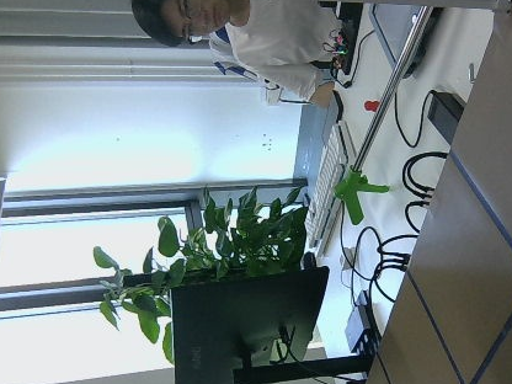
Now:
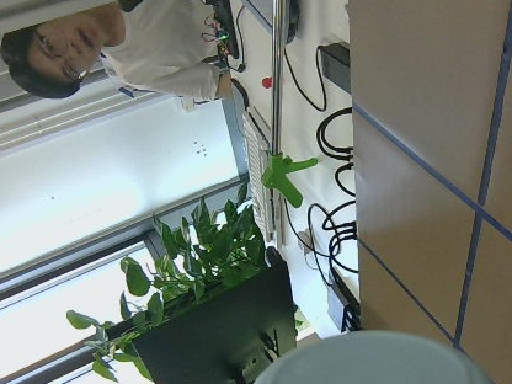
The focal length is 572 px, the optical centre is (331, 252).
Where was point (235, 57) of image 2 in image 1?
[346, 73]
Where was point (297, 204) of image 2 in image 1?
[355, 222]
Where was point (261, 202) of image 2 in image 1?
[318, 209]
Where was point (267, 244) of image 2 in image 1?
[308, 249]
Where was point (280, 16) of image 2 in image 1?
[407, 54]
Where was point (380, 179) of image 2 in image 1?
[451, 223]
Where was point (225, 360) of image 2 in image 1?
[241, 338]
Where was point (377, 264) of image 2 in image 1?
[417, 298]
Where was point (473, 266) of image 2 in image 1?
[511, 327]
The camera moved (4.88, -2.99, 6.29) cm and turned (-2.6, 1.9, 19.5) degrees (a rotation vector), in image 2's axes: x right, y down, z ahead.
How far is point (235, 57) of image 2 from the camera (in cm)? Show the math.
In image 1: (346, 73)
Lens distortion: small
With the camera's turn undone = (346, 73) rotated by (2.6, -1.9, -19.5) degrees = (261, 53)
Parallax in x = 261 − 235 = 26 px
Pixels from centre = 261 − 331 = -70 px
Depth = (focal length × move right − pixels from centre × move ahead) ÷ parallax = (572 × 4.88 − (-70) × 6.29) ÷ 26 = (2791.36 − (-440.3)) ÷ 26 = 3231.66 ÷ 26 = 124.3 cm
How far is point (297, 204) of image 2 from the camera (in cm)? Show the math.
In image 1: (355, 222)
Lens distortion: small
With the camera's turn undone = (355, 222) rotated by (2.6, -1.9, -19.5) degrees = (321, 193)
Parallax in x = 321 − 297 = 24 px
Pixels from centre = 321 − 331 = -10 px
Depth = (focal length × move right − pixels from centre × move ahead) ÷ parallax = (572 × 4.88 − (-10) × 6.29) ÷ 24 = (2791.36 − (-62.9)) ÷ 24 = 2854.26 ÷ 24 = 118.9 cm
